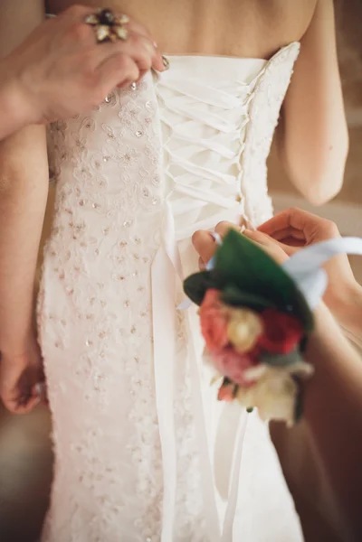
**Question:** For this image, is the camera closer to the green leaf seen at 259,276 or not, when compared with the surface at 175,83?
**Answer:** Yes

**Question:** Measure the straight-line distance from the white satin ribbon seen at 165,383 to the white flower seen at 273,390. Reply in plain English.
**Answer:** About 0.268 m apart.

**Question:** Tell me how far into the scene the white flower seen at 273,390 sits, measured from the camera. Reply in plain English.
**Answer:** That's 0.448 m.

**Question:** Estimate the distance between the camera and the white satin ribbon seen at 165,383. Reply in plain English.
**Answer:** About 0.695 m from the camera.

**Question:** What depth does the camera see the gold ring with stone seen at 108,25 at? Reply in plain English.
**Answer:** About 0.587 m.

